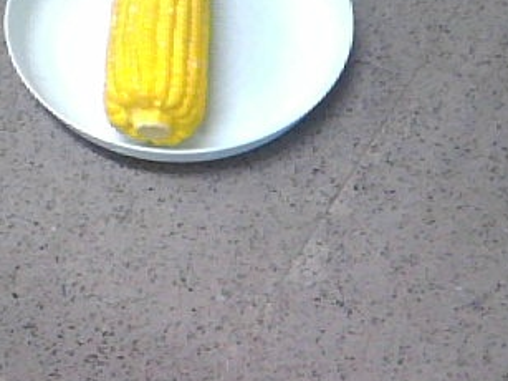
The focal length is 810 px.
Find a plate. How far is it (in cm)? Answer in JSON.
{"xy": [282, 32], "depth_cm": 45.3}
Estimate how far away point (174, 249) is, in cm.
39.0
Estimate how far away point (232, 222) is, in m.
0.398
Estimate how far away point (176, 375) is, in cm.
36.0
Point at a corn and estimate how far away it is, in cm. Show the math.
Pixel: (161, 15)
Edges: (112, 23), (209, 29)
Apparent size = √((209 - 112)² + (29 - 23)²) = 97 px
Actual size ≈ 4.8 cm
Distance from the camera = focal length × actual size / apparent size = 810 × 4.8 / 97 = 40.1 cm
